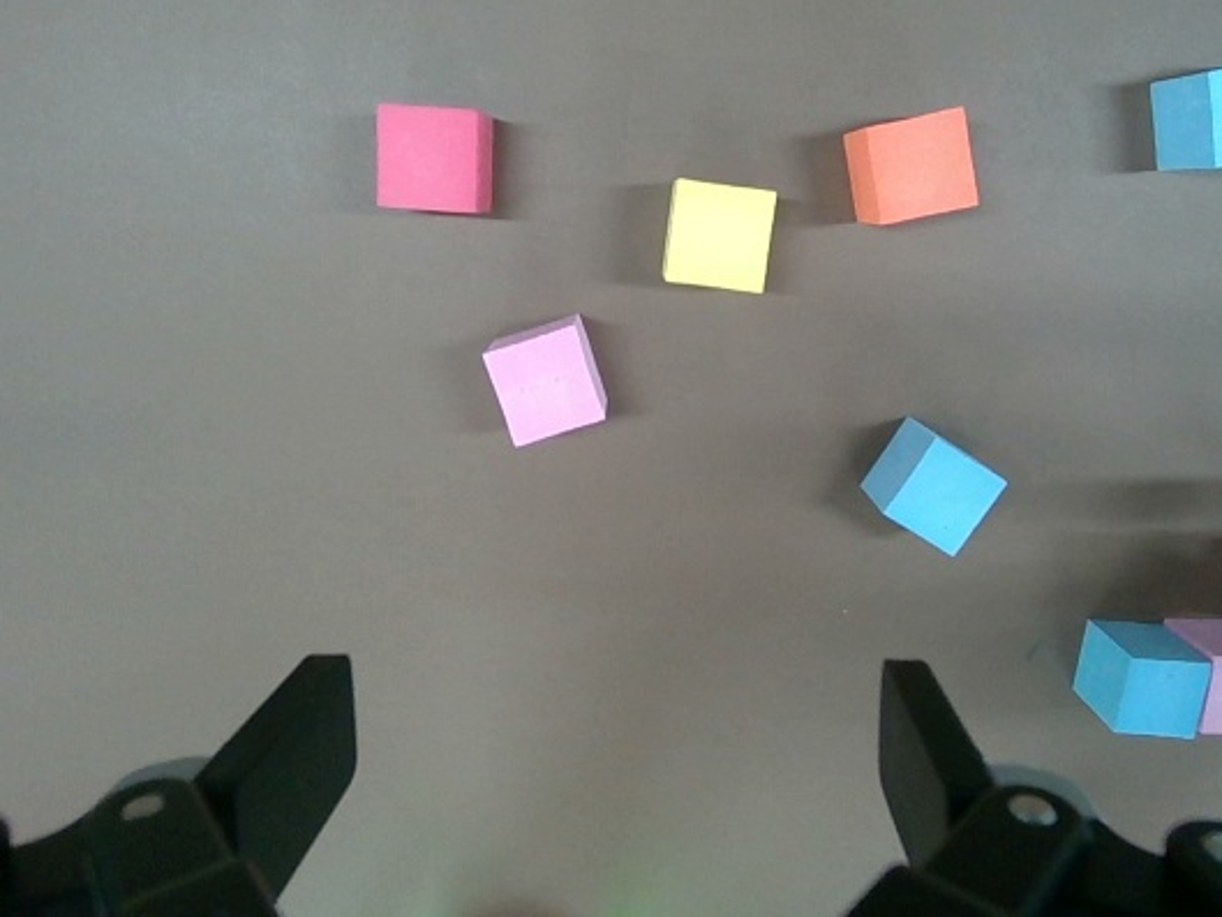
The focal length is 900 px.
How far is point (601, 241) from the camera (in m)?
0.601
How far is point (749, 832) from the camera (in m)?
0.694
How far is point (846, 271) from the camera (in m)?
0.614
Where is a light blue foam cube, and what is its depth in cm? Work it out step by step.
Position in the image: (929, 488)
Endpoints: (882, 455), (980, 521)
Span in pixels = sqrt((980 - 882)**2 + (521 - 455)**2) = 118 px
True span ~ 7.6 cm
Distance from the camera = focal length * true span / span in pixels = 900 * 7.6 / 118 = 58.0 cm
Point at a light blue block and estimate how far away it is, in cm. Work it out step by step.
Position in the image: (1139, 675)
Endpoints: (1132, 732), (1154, 624)
Span in pixels = sqrt((1154 - 1132)**2 + (732 - 624)**2) = 110 px
True span ~ 8.3 cm
Distance from the camera = focal length * true span / span in pixels = 900 * 8.3 / 110 = 67.9 cm
